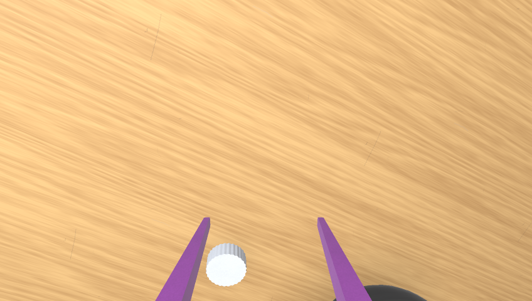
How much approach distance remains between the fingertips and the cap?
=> 0.035 meters.
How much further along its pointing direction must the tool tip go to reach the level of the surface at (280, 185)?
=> 0.050 meters.
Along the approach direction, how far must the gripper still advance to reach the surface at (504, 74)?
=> 0.061 meters.
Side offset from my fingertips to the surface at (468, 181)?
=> Right by 0.154 meters.
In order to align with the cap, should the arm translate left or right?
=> Left.
